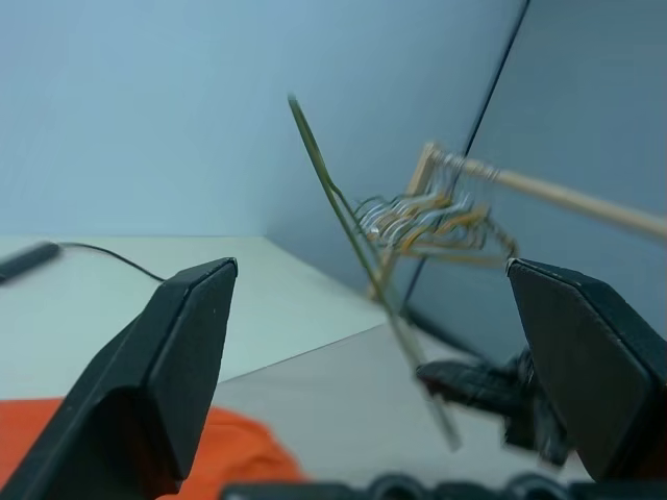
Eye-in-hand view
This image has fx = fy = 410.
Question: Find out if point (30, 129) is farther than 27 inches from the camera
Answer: nope

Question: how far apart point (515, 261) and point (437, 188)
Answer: 68.8 centimetres

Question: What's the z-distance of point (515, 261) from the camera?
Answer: 10.8 centimetres

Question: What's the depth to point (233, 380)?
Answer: 42.6 centimetres

